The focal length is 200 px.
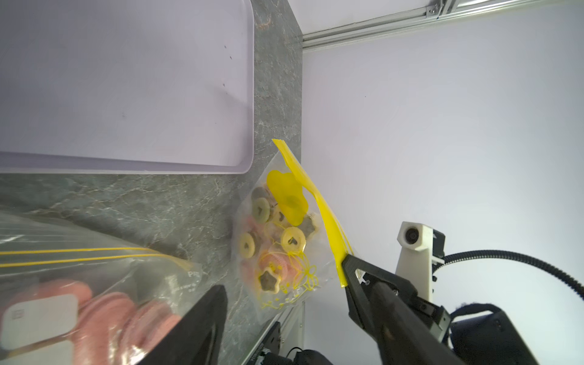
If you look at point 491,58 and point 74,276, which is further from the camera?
point 491,58

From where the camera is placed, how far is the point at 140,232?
189 millimetres

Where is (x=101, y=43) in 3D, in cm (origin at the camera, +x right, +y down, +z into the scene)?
(-14.7, -9.8, 15.6)

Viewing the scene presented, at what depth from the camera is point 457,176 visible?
0.556 meters

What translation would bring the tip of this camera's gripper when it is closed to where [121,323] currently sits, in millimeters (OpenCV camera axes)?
(-127, 48, 55)

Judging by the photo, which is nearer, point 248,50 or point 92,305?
point 92,305

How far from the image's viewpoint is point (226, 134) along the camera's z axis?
11.55 inches

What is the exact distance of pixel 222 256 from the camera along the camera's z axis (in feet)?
0.970

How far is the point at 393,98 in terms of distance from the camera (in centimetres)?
61.0

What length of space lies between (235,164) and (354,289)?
22.4 centimetres

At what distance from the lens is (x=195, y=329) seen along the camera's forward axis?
0.068 meters

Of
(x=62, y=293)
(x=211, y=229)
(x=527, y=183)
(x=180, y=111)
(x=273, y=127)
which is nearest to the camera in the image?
(x=62, y=293)

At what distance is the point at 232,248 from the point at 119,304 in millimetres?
166

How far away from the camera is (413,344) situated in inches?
2.48

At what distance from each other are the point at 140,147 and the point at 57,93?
5.9 centimetres

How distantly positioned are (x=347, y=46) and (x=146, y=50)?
62.7 cm

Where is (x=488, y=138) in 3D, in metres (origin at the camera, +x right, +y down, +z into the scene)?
(0.506, -0.102, 0.535)

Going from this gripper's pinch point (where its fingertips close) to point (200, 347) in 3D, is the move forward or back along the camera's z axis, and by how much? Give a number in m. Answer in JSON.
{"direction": "back", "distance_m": 0.022}

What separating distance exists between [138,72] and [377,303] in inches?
9.48

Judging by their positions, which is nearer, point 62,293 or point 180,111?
point 62,293

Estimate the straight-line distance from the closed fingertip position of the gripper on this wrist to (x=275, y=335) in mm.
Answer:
453

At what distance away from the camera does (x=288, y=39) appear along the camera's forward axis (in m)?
0.522

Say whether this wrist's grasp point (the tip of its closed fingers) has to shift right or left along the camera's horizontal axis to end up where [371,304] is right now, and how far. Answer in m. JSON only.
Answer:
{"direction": "right", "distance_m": 0.036}

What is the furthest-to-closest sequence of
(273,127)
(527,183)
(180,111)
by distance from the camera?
(527,183), (273,127), (180,111)

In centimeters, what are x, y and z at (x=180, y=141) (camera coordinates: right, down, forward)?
(-12.4, -3.9, 22.3)

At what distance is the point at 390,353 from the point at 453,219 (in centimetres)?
61.9

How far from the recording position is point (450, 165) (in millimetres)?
561
